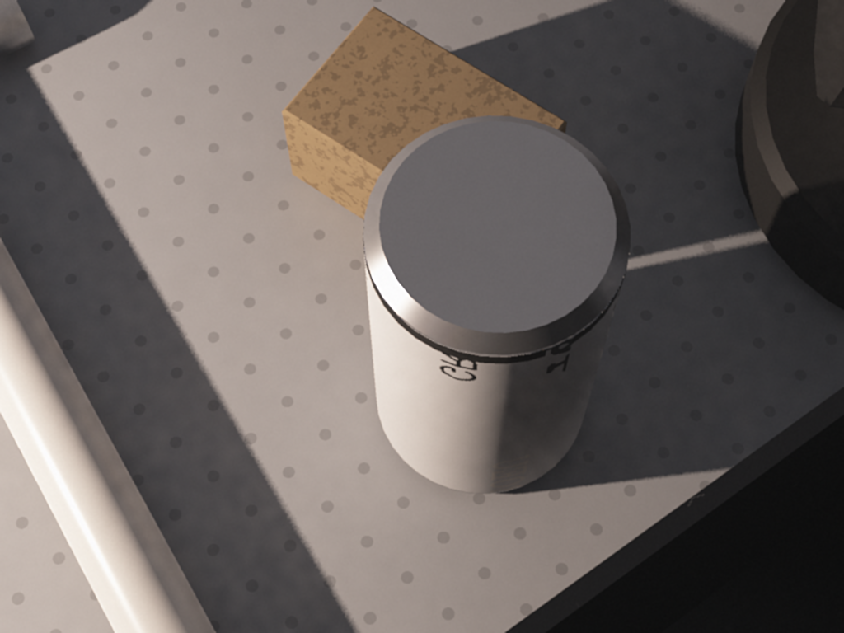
<question>What is the distance between the camera and the can at pixel (490, 297), in centimeters?</question>
<answer>35.7 cm</answer>
<question>camera to the spot at (25, 291) distance pls
Give it in centimeters.</question>
<answer>47.3 cm</answer>
<question>Compared with the spot at (199, 35), is the spot at (374, 349) closer to the camera? Answer yes or no.</question>
<answer>Yes</answer>
<question>Checking: how far is the spot at (747, 166) from my camera right now, in centimeters?</question>
<answer>49.3 cm</answer>
<question>Distance of the spot at (50, 613) from the lens, in centimeters?</question>
<answer>45.0 cm</answer>
